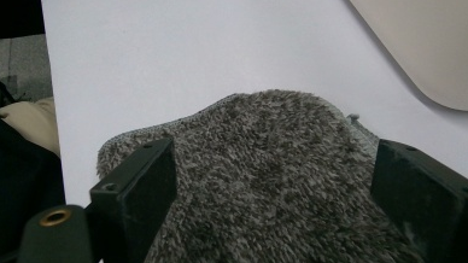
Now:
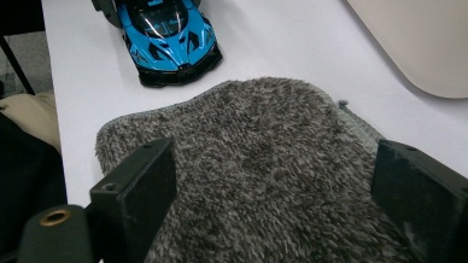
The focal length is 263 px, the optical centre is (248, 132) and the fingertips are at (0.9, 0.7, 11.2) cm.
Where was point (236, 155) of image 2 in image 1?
[243, 174]
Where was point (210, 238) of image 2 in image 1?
out of view
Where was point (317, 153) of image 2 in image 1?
[329, 173]
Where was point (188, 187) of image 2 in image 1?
[194, 212]
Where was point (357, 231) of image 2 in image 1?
[375, 262]
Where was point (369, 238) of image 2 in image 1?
out of view
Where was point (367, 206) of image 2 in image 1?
[384, 235]
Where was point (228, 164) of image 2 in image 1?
[236, 185]
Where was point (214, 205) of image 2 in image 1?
[221, 232]
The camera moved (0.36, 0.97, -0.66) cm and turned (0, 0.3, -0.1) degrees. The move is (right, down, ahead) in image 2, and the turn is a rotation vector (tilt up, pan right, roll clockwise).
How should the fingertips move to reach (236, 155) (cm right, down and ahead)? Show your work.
Same point in image 1: (243, 174)
Lens distortion: small
With the camera's turn undone = (243, 174) rotated by (0, -0.3, 0.1) degrees = (242, 174)
Disparity in y = 174 - 155 = 19 px
Pixels from centre = 174 - 132 = 42 px
Depth = (focal length * move down - pixels from centre * move ahead) / disparity = (263 * 0.97 - 42 * (-0.66)) / 19 = (255.11 - (-27.72)) / 19 = 282.83 / 19 = 14.9 cm
Right of the camera = (x - centre x) * depth / focal length = (236 - 248) * 14.9 / 263 = -0.7 cm
Down from the camera = (y - centre y) * depth / focal length = (155 - 132) * 14.9 / 263 = 1.3 cm
Offset = (right, down, depth) - fingertips = (-0.7, 1.3, 14.9) - (0.9, 0.7, 11.2) = (-1.6, 0.6, 3.7) cm
Between the fingers? no
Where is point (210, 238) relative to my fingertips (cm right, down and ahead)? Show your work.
Same point in image 1: out of view, so can't triangulate
Depth by eye: about 11.0 cm
Right of the camera = (x - centre x) * depth / focal length = (210 - 248) * 11.0 / 263 = -1.6 cm
Down from the camera = (y - centre y) * depth / focal length = (238 - 132) * 11.0 / 263 = 4.4 cm
Offset = (right, down, depth) - fingertips = (-1.6, 4.4, 11.0) - (0.9, 0.7, 11.2) = (-2.5, 3.7, -0.2) cm
Between the fingers? no
